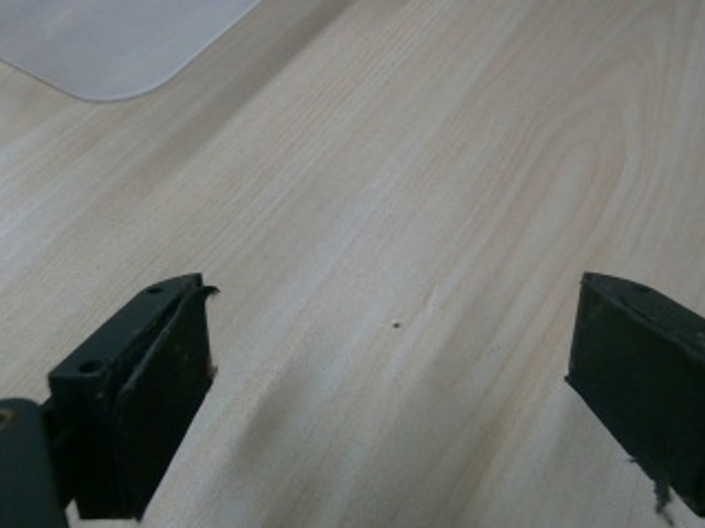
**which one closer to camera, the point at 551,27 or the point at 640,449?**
The point at 640,449

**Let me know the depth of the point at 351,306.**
14.0cm

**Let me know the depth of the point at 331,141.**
17.2cm

